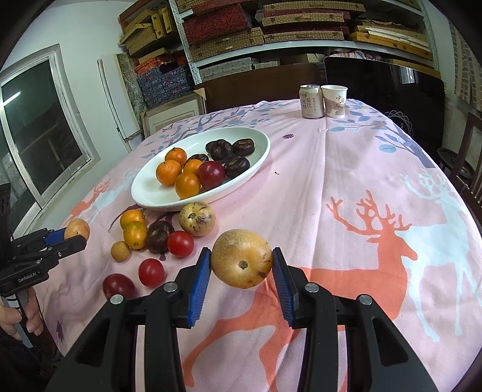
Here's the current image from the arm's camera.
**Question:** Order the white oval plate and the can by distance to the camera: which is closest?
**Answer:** Between the white oval plate and the can, the lens is nearest to the white oval plate.

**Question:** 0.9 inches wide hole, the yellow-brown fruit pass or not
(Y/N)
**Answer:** N

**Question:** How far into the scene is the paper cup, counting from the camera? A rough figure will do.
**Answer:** The depth of the paper cup is 15 inches.

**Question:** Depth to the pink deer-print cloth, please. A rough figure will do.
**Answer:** In camera coordinates, the pink deer-print cloth has a depth of 8 inches.

